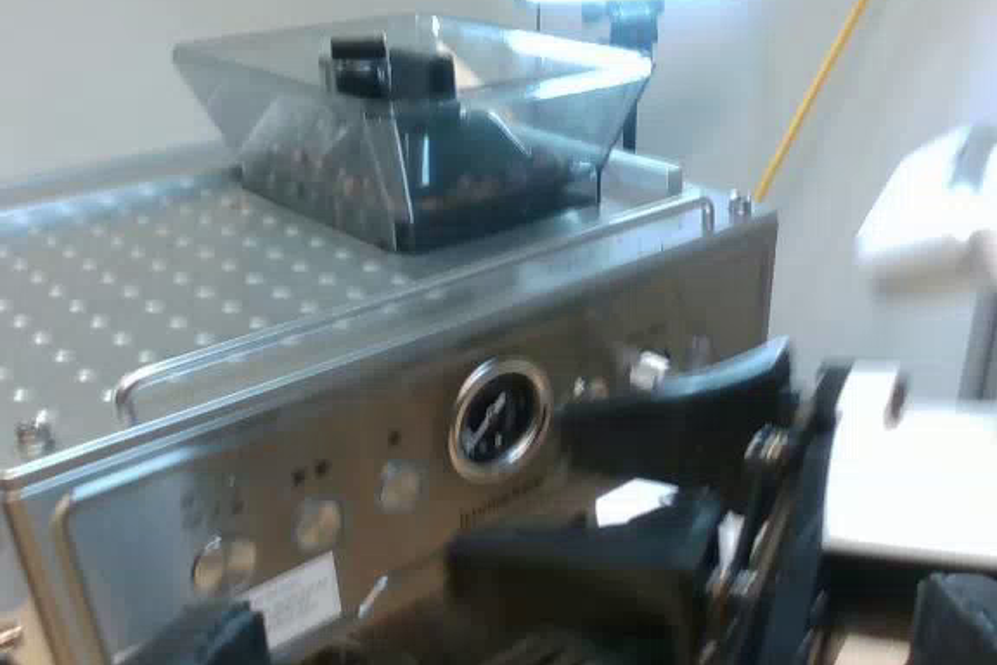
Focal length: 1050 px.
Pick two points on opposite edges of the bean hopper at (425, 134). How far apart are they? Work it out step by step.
Real size ≈ 16.5 cm
Edges: (220, 134), (620, 134)
Size in pixels = 620 - 220 = 400 px
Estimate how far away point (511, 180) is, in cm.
40.1
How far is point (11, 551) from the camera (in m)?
0.267
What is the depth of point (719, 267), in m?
0.411
